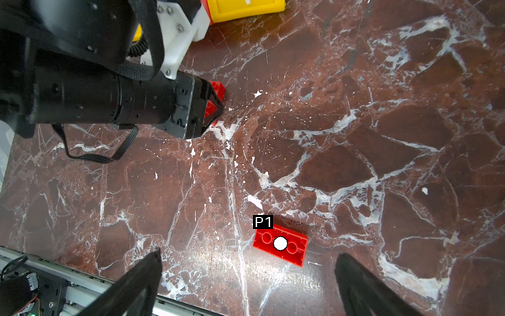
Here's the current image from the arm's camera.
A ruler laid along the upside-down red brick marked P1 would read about 0.065 m.
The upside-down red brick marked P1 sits 0.225 m from the camera.
